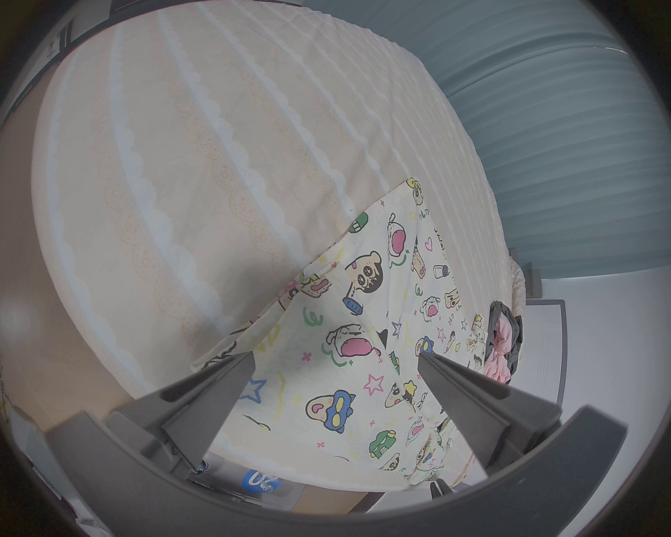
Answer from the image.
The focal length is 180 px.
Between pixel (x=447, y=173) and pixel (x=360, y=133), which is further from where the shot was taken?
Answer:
Pixel (x=447, y=173).
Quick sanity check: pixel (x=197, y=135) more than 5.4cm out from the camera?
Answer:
Yes
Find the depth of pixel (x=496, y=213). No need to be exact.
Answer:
I'd estimate 78cm.
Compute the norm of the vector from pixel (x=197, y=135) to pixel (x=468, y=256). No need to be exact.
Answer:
53cm or so.
